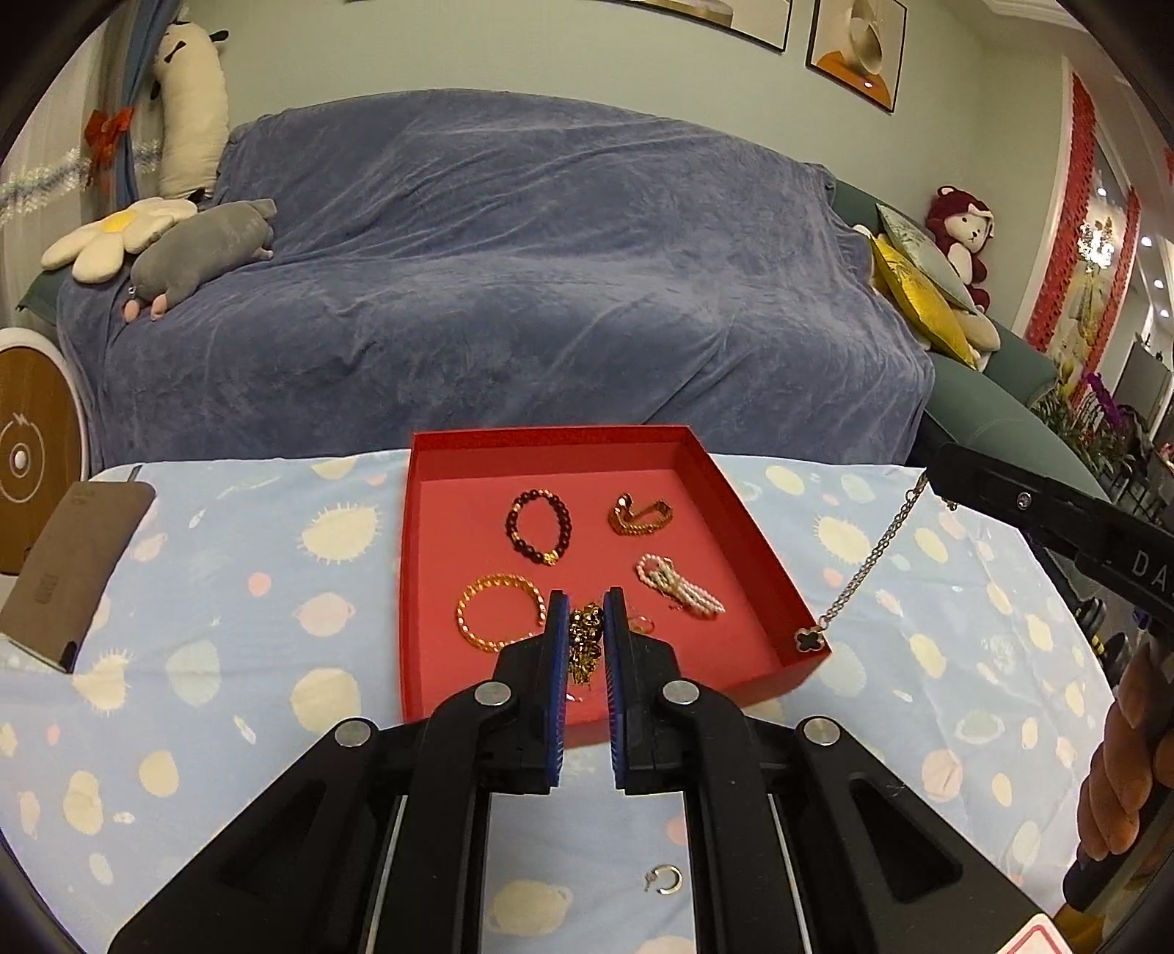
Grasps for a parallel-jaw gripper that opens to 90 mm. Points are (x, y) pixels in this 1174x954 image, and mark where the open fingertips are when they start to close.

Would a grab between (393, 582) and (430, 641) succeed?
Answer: No

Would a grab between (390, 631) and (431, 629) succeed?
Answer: Yes

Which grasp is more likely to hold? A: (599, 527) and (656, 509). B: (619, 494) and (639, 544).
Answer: B

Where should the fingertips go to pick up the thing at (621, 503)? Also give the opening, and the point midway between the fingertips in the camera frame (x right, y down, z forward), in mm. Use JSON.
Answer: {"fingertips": [[617, 487], [649, 551]], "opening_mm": 73, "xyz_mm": [34, 20, 366]}

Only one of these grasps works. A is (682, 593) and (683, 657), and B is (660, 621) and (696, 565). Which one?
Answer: B

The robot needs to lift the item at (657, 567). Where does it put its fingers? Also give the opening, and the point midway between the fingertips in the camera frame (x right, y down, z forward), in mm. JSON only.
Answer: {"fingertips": [[657, 607], [698, 575]], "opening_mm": 47, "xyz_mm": [64, 70, 317]}

